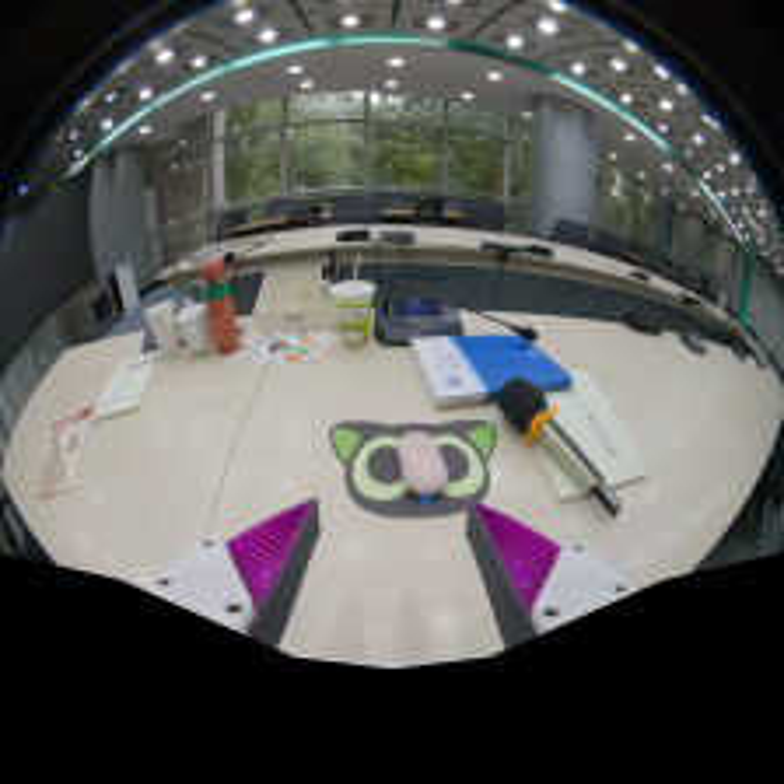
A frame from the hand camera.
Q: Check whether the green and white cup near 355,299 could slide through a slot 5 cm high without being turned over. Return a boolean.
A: false
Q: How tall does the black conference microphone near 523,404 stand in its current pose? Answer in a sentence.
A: It stands 7.2 cm high.
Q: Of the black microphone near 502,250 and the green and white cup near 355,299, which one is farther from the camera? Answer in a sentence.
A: The black microphone is further away.
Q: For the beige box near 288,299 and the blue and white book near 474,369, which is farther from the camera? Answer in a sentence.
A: I think the beige box.
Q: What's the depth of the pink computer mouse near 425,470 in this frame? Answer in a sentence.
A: That's 36.8 cm.
